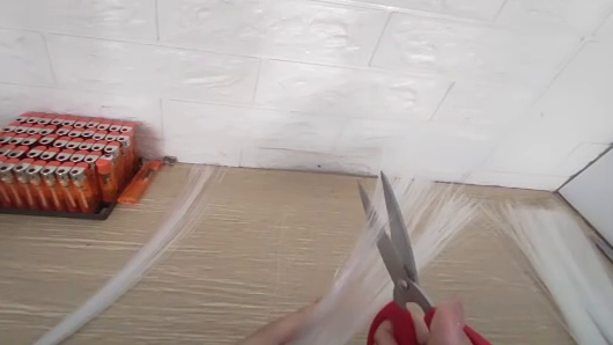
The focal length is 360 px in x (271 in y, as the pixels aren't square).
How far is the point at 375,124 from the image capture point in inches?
16.48

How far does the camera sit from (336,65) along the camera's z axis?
0.34 m

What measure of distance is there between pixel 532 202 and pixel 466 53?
0.965 feet

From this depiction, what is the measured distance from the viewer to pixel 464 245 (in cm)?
42.2

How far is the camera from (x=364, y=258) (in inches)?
9.68

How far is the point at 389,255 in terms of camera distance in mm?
237

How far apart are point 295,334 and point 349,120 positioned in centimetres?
27.1

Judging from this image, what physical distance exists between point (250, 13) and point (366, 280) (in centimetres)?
28.8

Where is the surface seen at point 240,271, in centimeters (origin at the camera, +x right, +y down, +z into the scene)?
(-5.9, 11.3, 35.2)

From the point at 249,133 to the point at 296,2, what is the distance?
199mm

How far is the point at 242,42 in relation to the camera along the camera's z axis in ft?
1.04

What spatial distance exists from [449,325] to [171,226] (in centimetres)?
27.4

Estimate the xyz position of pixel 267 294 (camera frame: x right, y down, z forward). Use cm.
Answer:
(-3.4, 13.3, 34.2)

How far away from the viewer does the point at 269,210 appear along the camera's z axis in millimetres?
416

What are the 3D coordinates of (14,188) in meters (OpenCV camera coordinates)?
(-0.262, 0.017, 0.331)

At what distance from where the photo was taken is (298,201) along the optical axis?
0.44m

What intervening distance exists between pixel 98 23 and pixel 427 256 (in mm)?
372

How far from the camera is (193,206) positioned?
400 mm
